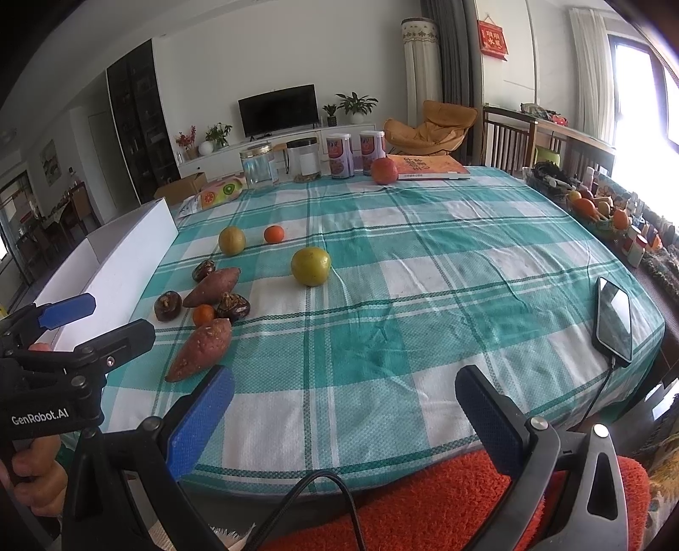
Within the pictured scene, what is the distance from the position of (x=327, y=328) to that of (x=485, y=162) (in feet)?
8.403

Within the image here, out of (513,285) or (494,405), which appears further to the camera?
(513,285)

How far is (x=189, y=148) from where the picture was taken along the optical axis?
7.957 feet

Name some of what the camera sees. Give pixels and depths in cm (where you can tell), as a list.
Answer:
- phone (613,321)
- fruit tray (594,208)
- yellow-green fruit (310,266): 31.0 cm

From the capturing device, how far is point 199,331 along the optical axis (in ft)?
0.800

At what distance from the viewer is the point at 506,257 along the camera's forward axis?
344 mm

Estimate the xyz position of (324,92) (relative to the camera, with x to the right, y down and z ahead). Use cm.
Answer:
(-21.5, -219.8, 226.0)

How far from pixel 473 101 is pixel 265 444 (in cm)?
283.1

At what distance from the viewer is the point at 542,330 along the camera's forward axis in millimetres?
237

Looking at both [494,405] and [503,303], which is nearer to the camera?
[494,405]

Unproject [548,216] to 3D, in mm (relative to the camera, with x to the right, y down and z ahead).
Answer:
(462, -170, 437)

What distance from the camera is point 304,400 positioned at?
21.6 cm

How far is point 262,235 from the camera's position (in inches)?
18.04

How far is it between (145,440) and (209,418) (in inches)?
1.20

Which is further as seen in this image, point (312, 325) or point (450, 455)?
point (312, 325)

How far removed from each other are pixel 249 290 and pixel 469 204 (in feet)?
1.479

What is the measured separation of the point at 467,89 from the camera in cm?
171.3

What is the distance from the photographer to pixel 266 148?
58.1 centimetres
